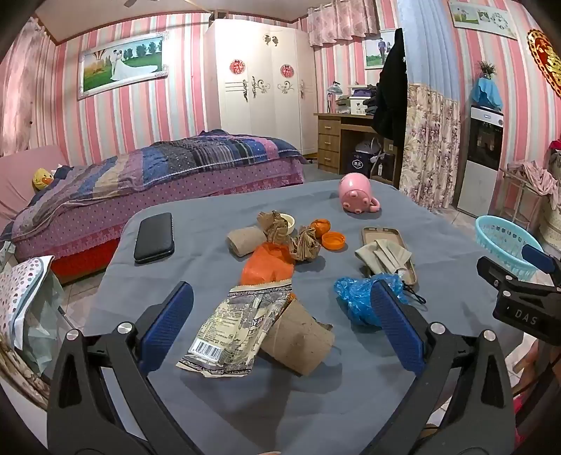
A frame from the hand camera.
camera range to pixel (304, 68) (cm): 265
pixel (304, 68) → pixel (397, 81) length (cm): 186
nearer item, pixel (431, 268) vs pixel (397, 81): pixel (431, 268)
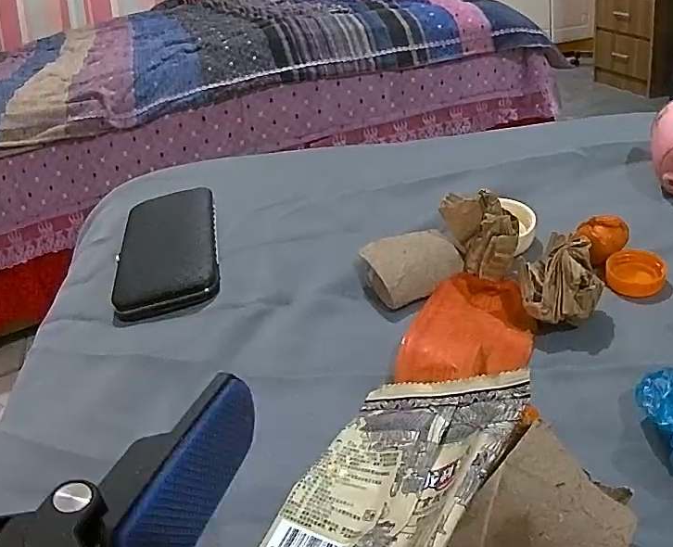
camera range to pixel (653, 109) (cm): 205
pixel (340, 298) → pixel (171, 119) length (cm): 89
nearer item, pixel (370, 503) vs pixel (171, 119): pixel (370, 503)
